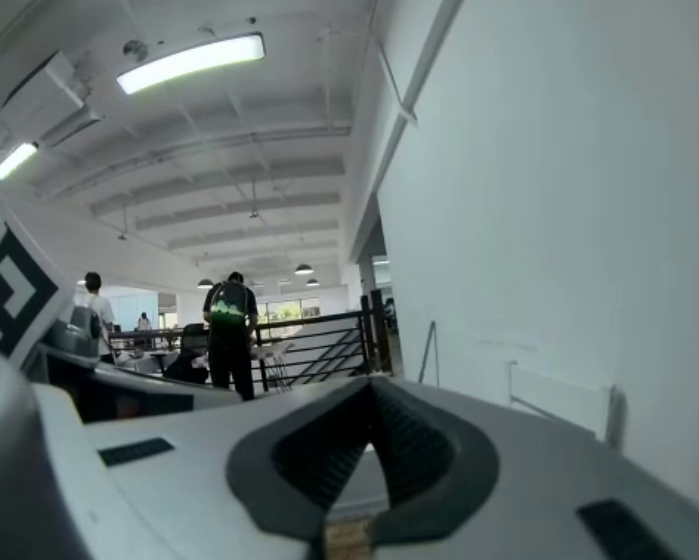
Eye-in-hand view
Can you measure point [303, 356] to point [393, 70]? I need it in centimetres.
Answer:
307.6 centimeters
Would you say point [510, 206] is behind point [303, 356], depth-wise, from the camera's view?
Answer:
no
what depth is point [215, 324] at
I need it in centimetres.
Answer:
204.3 centimeters
